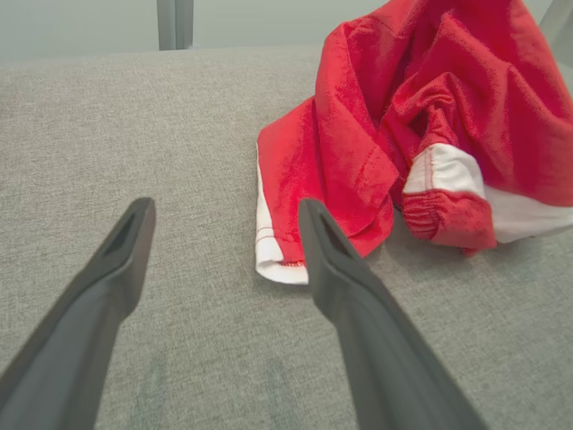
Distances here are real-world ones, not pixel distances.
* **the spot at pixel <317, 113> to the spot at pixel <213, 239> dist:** 4 inches
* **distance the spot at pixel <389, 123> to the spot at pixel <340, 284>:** 6 inches
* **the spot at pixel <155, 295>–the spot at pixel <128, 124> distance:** 5 inches
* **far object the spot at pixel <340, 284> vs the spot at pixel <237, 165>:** The spot at pixel <237, 165>
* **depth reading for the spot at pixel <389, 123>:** 8 inches
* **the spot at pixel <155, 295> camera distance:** 6 inches
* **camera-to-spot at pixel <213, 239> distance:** 7 inches
